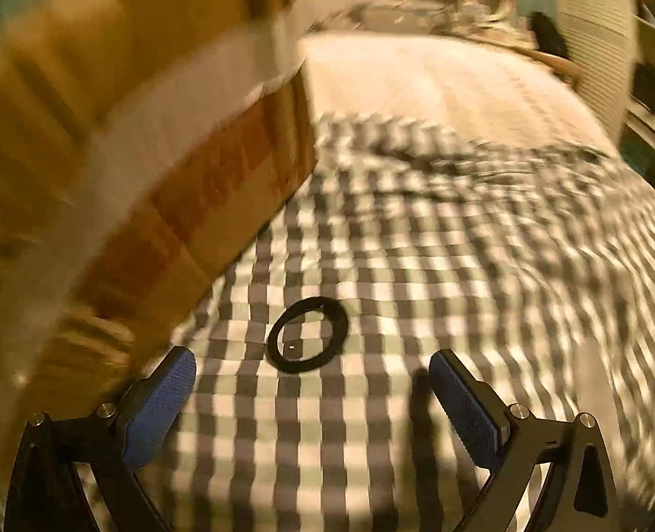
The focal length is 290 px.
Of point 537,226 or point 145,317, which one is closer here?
point 145,317

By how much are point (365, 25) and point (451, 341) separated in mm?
1685

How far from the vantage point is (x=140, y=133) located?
0.212 ft

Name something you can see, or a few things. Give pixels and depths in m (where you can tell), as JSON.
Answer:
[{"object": "black ring", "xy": [307, 334]}, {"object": "taped cardboard box", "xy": [104, 174], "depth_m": 0.060}, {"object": "checked cloth", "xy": [461, 248], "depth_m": 0.156}]

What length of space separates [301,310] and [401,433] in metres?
0.07

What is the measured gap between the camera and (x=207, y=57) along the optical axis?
6.9cm

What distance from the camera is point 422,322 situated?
0.12 m

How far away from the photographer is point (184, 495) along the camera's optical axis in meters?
0.08

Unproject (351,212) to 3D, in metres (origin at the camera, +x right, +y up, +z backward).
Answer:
(0.015, 0.032, -0.170)

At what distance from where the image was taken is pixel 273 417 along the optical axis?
4.12 inches

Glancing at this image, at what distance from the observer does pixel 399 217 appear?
0.17 metres

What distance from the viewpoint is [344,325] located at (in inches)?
4.84

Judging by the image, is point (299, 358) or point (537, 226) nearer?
point (299, 358)

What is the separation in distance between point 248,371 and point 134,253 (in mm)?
68

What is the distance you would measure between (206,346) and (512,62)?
0.43m

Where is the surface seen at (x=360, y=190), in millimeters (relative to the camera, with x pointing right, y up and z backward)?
(21, 47, -173)

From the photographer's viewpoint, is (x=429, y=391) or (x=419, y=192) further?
(x=419, y=192)

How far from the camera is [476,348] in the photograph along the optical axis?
0.397 ft
